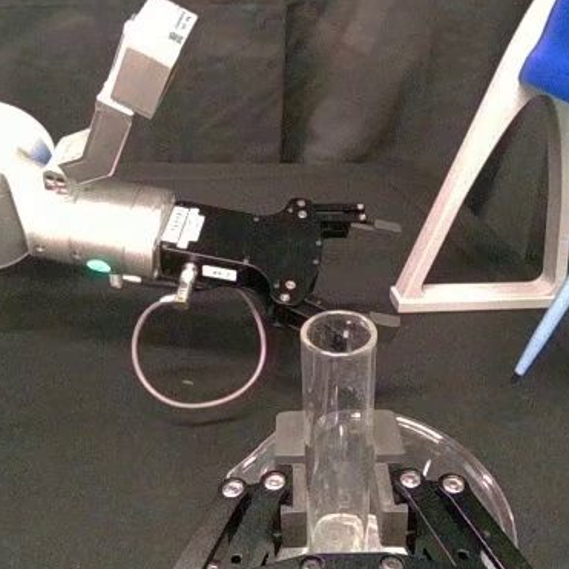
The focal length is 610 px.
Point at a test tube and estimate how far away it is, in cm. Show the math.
Position in the image: (339, 402)
Opposite edges: (302, 432), (373, 430)
Size in the image = √((373 − 302)² + (432 − 430)²) = 71 px
Physical size ≈ 1.6 cm
Depth = focal length × physical size / size in the image = 610 × 1.6 / 71 = 13.7 cm
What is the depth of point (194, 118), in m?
0.77
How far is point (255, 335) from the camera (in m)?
0.47
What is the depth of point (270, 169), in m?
0.80
